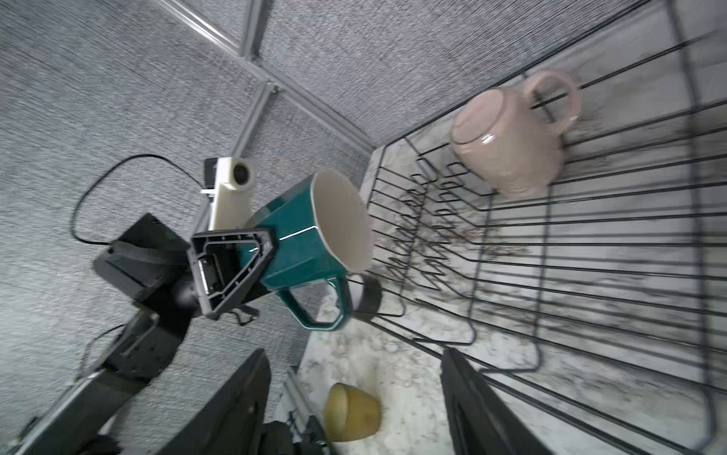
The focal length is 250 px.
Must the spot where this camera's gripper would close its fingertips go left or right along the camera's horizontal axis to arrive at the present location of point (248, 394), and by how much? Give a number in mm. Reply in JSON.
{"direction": "left", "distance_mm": 33}

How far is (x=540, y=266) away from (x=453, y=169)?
0.267 meters

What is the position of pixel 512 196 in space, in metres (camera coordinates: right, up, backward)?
(0.233, 0.033, -0.374)

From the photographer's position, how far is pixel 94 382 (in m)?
0.274

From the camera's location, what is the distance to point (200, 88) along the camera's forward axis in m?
0.707

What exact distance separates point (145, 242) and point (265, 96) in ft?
2.148

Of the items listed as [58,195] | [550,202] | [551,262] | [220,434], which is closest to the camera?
[220,434]

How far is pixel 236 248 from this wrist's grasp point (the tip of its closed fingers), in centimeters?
15.3

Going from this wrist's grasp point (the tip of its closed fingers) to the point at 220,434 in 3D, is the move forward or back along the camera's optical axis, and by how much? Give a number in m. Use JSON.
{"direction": "back", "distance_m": 0.032}

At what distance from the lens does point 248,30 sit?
0.662 m

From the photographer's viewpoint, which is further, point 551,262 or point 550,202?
point 550,202

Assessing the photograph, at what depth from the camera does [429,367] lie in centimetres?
39.9

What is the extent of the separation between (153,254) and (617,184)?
0.498 metres

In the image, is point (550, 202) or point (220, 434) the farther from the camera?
point (550, 202)

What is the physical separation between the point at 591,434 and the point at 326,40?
2.559 ft

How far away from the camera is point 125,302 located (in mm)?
610

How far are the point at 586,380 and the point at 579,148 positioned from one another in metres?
0.261

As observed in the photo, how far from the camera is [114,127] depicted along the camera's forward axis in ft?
2.012

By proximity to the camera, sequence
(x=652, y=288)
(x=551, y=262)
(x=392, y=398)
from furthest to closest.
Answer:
1. (x=392, y=398)
2. (x=551, y=262)
3. (x=652, y=288)

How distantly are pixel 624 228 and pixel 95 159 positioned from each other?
0.959 meters

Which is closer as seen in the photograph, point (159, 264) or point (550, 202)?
point (159, 264)

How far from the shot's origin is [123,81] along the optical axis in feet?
2.055

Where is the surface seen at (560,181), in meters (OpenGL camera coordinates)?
(0.277, 0.049, -0.339)

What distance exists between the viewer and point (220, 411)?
0.217ft

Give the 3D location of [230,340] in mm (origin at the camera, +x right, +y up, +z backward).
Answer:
(-352, -317, -724)

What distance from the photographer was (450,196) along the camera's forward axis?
0.511m

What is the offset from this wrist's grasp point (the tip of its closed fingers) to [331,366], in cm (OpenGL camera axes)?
(-5.6, -28.4, -53.2)
